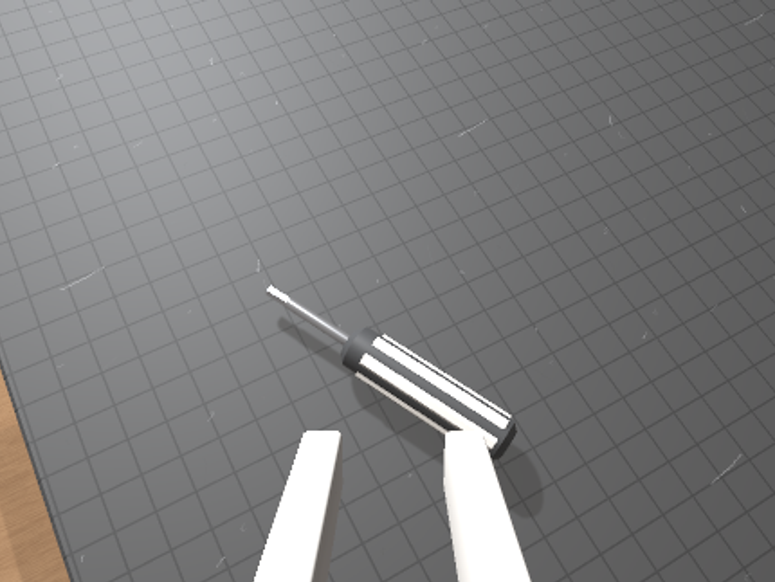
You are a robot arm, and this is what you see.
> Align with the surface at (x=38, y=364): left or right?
Left
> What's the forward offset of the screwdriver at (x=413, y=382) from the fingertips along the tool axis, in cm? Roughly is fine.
8 cm
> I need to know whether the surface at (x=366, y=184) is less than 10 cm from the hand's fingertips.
No
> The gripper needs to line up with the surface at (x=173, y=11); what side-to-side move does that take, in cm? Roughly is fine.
Left 12 cm
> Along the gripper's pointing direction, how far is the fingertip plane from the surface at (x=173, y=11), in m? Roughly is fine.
0.23 m
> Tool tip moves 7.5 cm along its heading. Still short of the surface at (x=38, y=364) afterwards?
Yes
